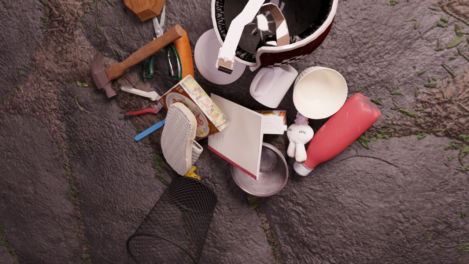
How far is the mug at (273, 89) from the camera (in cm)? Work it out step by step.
Opposite edges: (289, 65), (263, 105)
Real size ≈ 10.6 cm
Apparent size = √((289 - 263)² + (105 - 65)²) = 48 px
Focal length ≈ 340 px
Distance = focal length × real size / apparent size = 340 × 10.6 / 48 = 75.1 cm
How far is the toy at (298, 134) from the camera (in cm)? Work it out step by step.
Opposite edges: (304, 116), (291, 158)
Real size ≈ 10.4 cm
Apparent size = √((304 - 291)² + (158 - 116)²) = 44 px
Distance = focal length × real size / apparent size = 340 × 10.4 / 44 = 80.4 cm
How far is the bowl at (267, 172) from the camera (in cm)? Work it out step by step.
Opposite edges: (239, 187), (283, 156)
Real size ≈ 13.7 cm
Apparent size = √((283 - 239)² + (187 - 156)²) = 54 px
Distance = focal length × real size / apparent size = 340 × 13.7 / 54 = 86.3 cm
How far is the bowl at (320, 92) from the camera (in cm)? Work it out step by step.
Opposite edges: (293, 92), (347, 92)
Real size ≈ 11.9 cm
Apparent size = 347 - 293 = 54 px
Distance = focal length × real size / apparent size = 340 × 11.9 / 54 = 74.9 cm
